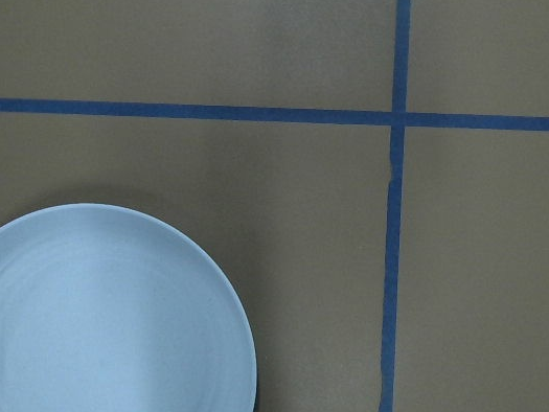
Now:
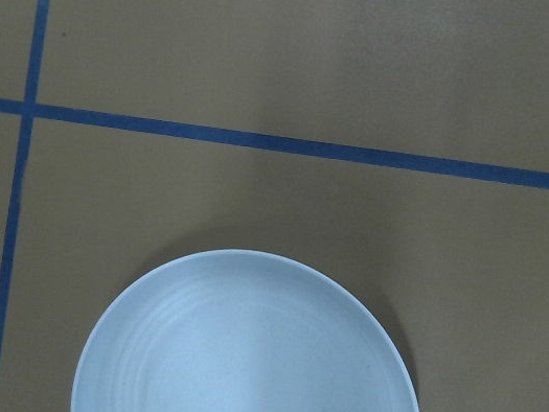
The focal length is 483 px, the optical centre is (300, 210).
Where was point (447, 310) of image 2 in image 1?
[275, 240]
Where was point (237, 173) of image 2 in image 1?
[73, 140]
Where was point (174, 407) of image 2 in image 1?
[33, 368]
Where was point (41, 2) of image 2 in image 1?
out of view
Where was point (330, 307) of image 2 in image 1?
[167, 249]
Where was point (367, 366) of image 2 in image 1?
[207, 298]
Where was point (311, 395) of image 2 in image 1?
[162, 335]
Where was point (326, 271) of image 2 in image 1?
[166, 221]
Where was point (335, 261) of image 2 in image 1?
[172, 211]
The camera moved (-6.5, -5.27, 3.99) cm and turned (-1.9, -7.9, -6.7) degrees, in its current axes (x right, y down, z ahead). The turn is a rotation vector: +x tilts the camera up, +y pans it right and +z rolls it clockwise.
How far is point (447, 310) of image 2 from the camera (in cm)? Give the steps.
In image 1: (275, 240)
Lens distortion: small
With the camera's turn undone = (275, 240) rotated by (1.9, 7.9, 6.7) degrees = (339, 225)
Disparity in x = 339 - 447 = -108 px
Pixels from centre = 339 - 300 = 39 px
Depth = (focal length * move right - pixels from centre * move ahead) / disparity = (483 * (-6.5) - 39 * 3.99) / (-108) = (-3139.5 - 155.61) / (-108) = -3295.11 / (-108) = 30.5 cm
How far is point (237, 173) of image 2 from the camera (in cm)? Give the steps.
In image 1: (73, 140)
Lens distortion: small
With the camera's turn undone = (73, 140) rotated by (1.9, 7.9, 6.7) degrees = (159, 106)
Disparity in x = 159 - 237 = -78 px
Pixels from centre = 159 - 300 = -141 px
Depth = (focal length * move right - pixels from centre * move ahead) / disparity = (483 * (-6.5) - (-141) * 3.99) / (-78) = (-3139.5 - (-562.59)) / (-78) = -2576.91 / (-78) = 33.0 cm
